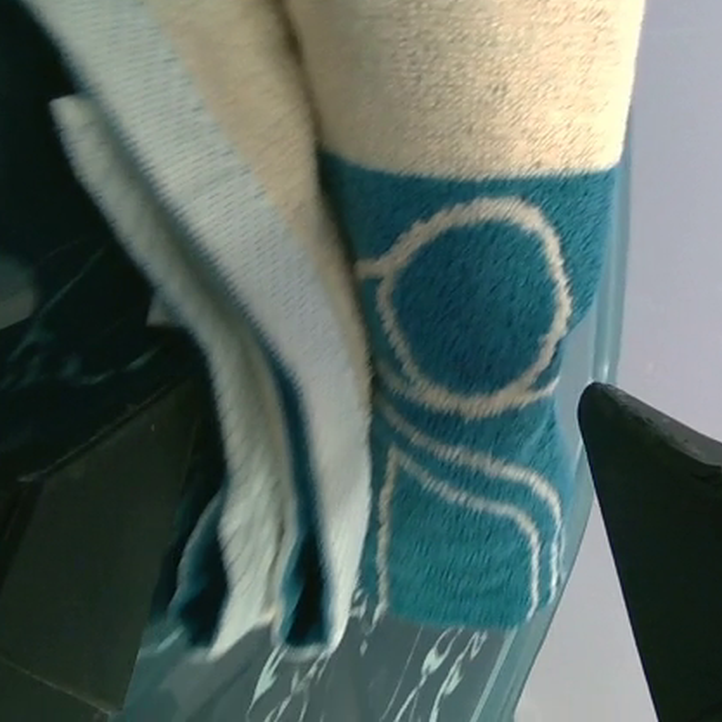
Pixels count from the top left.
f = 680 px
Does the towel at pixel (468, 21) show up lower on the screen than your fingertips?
no
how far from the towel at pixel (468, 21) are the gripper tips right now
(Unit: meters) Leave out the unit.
0.079
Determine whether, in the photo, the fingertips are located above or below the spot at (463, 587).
above
